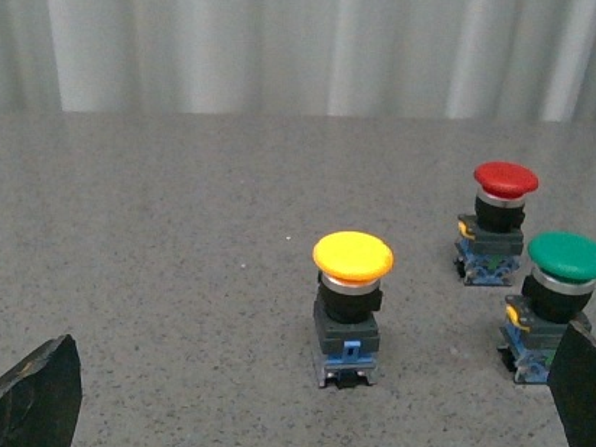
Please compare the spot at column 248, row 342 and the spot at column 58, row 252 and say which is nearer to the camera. spot at column 248, row 342
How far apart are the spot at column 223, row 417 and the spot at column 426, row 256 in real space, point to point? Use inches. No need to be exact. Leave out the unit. 8
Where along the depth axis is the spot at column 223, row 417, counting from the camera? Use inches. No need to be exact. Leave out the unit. 11
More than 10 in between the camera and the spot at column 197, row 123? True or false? True.
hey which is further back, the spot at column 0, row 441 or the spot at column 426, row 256 spot at column 426, row 256
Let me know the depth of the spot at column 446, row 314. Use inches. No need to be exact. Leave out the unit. 14
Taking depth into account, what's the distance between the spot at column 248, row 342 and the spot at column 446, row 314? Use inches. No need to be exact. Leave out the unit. 5
